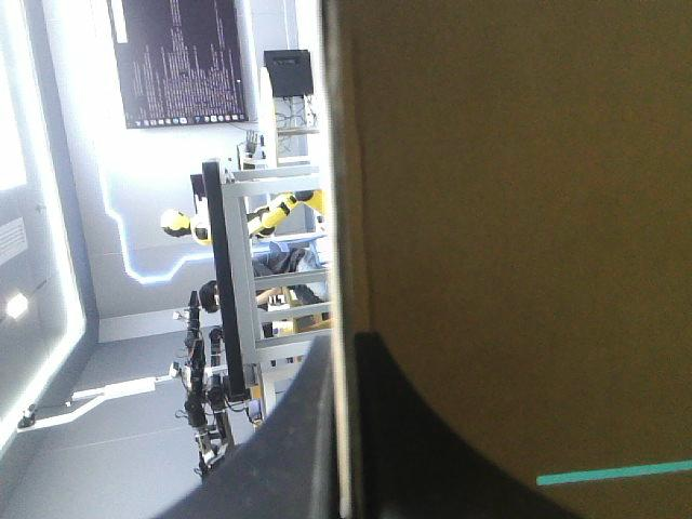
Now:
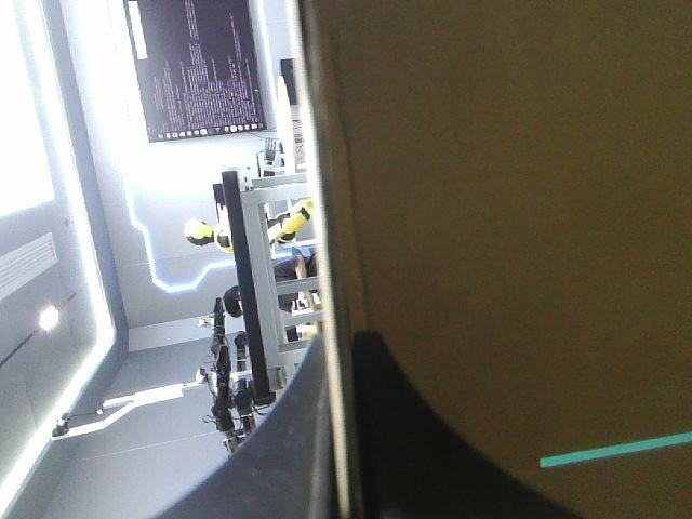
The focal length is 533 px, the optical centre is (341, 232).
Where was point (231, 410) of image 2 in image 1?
[205, 405]
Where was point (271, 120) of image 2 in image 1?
[253, 112]
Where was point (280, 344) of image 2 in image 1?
[257, 340]
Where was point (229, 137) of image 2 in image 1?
[209, 128]
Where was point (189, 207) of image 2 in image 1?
[166, 197]
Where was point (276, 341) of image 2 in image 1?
[252, 336]
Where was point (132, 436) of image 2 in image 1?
[100, 428]
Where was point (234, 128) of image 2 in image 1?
[214, 118]
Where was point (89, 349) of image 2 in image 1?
[58, 339]
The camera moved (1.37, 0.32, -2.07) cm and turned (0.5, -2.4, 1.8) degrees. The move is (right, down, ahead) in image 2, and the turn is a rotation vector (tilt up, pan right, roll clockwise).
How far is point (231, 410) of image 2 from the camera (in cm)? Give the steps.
In image 1: (205, 405)
Lens distortion: small
With the camera's turn undone = (205, 405) rotated by (-0.5, 2.4, -1.8) degrees = (234, 412)
Parallax in x = 234 - 231 = 3 px, too small to triangulate
Depth by eye ~ 188.0 cm
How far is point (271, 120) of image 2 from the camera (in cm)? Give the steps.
In image 1: (253, 112)
Lens distortion: small
With the camera's turn undone = (253, 112) rotated by (-0.5, 2.4, -1.8) degrees = (272, 120)
Parallax in x = 272 - 271 = 1 px, too small to triangulate
Depth by eye ~ 467.3 cm
